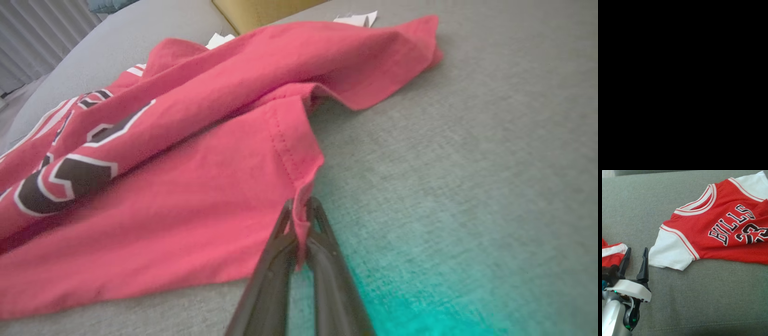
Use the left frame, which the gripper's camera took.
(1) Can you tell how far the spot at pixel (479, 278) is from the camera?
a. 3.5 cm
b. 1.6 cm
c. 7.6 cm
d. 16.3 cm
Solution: c. 7.6 cm
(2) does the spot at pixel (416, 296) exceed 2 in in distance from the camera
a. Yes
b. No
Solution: a. Yes
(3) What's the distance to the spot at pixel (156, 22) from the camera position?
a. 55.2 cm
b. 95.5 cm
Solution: a. 55.2 cm
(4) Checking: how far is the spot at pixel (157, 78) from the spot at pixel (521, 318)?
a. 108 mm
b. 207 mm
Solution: b. 207 mm
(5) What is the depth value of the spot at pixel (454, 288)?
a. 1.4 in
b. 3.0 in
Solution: b. 3.0 in
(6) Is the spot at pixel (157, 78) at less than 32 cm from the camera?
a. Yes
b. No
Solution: a. Yes
